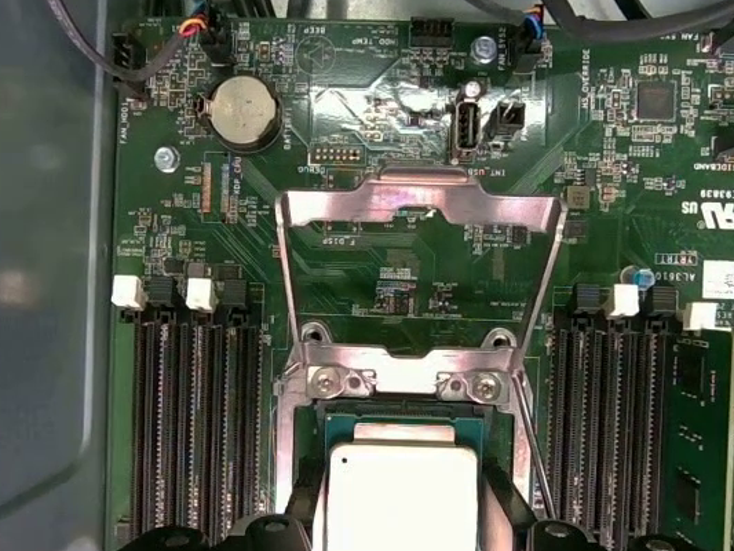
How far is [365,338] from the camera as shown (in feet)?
0.542

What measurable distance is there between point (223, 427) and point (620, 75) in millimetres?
161

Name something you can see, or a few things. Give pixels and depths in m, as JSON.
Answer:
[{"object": "dark socket", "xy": [391, 409], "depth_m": 0.159}, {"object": "green motherboard", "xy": [390, 278], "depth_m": 0.166}, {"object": "cpu", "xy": [402, 513], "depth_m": 0.151}]

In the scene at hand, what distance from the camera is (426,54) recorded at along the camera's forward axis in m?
0.167

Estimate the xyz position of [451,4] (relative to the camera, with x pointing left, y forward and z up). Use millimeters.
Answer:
(-28, 181, 89)

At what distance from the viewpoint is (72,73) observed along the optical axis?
0.150 m

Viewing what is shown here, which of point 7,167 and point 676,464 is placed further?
point 676,464

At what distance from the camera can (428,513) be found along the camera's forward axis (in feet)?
0.494

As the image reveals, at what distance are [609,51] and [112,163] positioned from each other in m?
0.155

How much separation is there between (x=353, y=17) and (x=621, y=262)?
0.117 meters

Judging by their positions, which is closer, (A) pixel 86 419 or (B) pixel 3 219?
(B) pixel 3 219

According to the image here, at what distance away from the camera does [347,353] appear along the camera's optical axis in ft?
0.529

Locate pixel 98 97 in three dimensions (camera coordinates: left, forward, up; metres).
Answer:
(0.079, 0.162, 0.052)

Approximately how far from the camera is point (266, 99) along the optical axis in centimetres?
16.3

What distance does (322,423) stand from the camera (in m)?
0.160

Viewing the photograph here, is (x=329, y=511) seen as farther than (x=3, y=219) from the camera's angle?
Yes

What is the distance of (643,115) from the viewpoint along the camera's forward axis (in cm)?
16.4
